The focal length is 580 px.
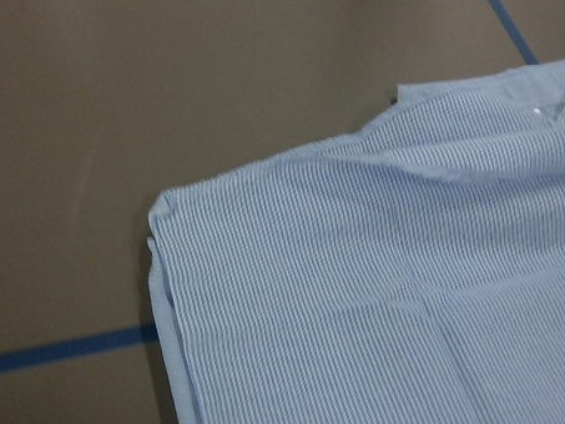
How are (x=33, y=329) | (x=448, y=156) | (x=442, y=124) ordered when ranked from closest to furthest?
(x=33, y=329) → (x=448, y=156) → (x=442, y=124)

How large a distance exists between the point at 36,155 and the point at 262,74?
0.152 meters

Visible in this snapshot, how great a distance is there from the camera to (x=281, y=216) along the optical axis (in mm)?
324

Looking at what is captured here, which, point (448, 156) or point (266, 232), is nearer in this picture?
point (266, 232)

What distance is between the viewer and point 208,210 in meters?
0.324

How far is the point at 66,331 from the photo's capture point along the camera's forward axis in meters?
0.288

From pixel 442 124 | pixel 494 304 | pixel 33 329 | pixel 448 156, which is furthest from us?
pixel 442 124

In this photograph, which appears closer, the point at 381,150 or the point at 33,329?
the point at 33,329

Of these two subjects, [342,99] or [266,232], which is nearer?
[266,232]

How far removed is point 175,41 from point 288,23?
82 millimetres

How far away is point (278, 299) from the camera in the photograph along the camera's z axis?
11.84 inches

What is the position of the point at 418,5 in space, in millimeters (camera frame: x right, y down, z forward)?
(103, -156, 447)

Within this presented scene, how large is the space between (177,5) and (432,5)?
191 millimetres

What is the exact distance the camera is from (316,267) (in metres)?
0.316

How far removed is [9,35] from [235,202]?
195 millimetres

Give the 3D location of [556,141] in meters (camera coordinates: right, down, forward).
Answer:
(0.170, -0.044, 0.364)

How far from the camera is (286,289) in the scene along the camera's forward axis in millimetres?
304

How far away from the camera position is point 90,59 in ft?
1.244

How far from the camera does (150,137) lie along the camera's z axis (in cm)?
35.4

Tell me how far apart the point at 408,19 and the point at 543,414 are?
0.948ft

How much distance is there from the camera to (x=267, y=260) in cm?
31.3

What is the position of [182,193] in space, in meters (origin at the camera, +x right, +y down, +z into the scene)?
(-0.056, -0.010, 0.327)

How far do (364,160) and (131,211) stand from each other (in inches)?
5.43
